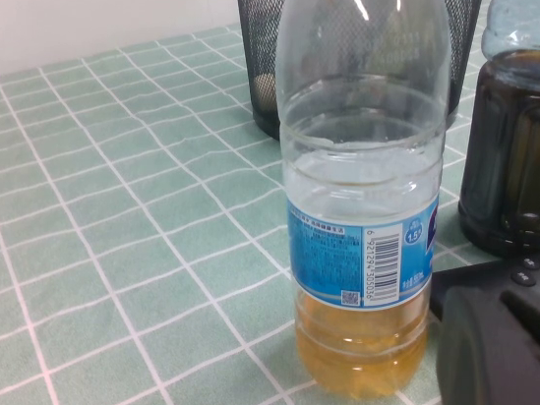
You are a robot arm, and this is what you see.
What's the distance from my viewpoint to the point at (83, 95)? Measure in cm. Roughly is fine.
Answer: about 59 centimetres
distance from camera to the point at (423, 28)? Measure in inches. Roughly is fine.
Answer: about 8 inches
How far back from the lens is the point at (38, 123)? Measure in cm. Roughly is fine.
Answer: about 54 centimetres
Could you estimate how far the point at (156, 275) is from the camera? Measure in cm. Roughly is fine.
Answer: about 35 centimetres
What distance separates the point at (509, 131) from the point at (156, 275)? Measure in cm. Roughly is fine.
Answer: about 21 centimetres
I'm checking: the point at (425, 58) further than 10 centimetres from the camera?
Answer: yes
